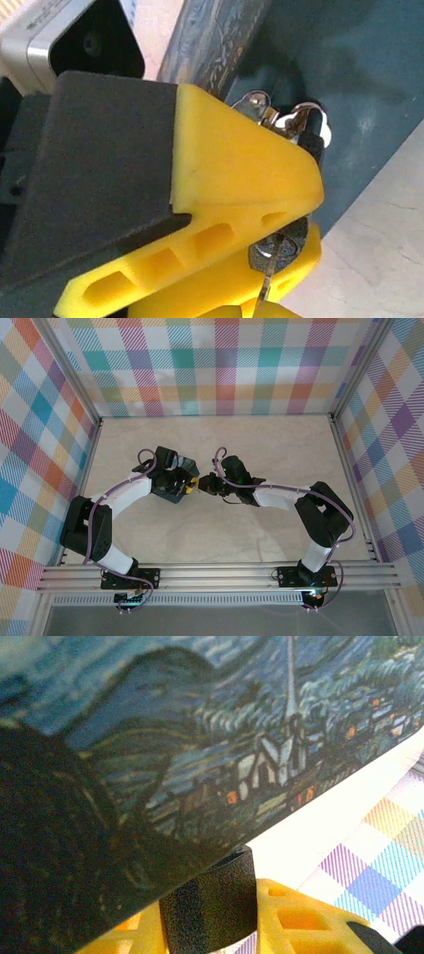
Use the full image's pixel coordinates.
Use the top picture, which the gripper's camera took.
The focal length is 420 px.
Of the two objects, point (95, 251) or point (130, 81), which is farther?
point (130, 81)

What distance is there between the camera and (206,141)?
3.46 inches

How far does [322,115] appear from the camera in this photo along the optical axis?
13.2 cm

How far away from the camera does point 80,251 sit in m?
0.075

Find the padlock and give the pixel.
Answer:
[276, 254]

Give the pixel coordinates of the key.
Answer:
[264, 288]

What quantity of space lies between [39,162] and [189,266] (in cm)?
3.8

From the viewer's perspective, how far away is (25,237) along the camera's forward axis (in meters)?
0.078

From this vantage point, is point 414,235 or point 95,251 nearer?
point 95,251

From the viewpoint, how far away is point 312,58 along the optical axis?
0.390 feet

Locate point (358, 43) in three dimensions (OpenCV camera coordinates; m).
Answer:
(0.042, -0.033, 0.118)

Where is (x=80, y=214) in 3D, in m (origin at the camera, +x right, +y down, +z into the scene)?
(-0.025, 0.010, 0.080)

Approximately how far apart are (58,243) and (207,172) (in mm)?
31

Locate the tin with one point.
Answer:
[412,41]

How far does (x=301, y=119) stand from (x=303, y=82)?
11 mm

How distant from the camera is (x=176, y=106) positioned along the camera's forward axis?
0.304 feet

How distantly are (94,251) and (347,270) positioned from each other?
0.568ft

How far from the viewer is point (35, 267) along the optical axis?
0.246 ft

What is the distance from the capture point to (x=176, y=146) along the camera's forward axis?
0.283ft

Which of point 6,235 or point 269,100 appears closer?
point 6,235
